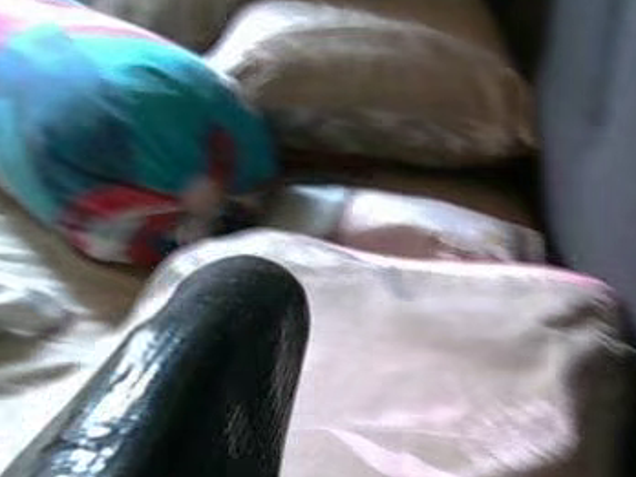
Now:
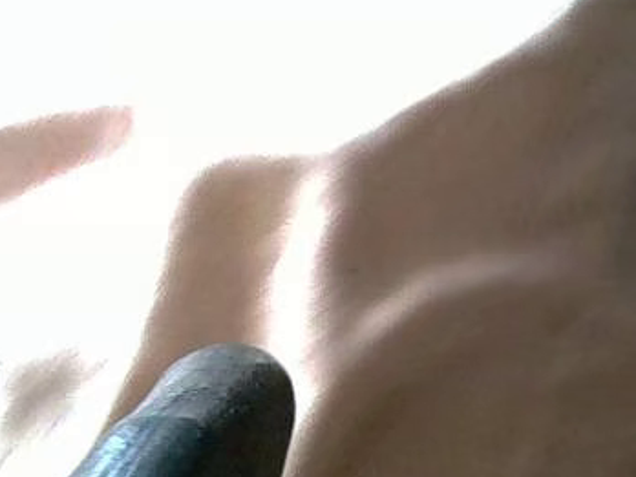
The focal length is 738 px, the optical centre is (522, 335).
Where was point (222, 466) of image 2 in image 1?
on the gripper
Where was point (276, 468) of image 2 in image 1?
on the gripper
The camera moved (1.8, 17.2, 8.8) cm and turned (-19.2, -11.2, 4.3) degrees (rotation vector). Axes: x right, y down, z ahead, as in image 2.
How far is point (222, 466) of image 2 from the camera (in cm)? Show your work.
In image 1: it moves with the camera, so can't triangulate
Estimated depth ≈ 7.4 cm
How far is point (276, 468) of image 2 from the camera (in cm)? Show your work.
In image 1: it moves with the camera, so can't triangulate
Estimated depth ≈ 9.2 cm
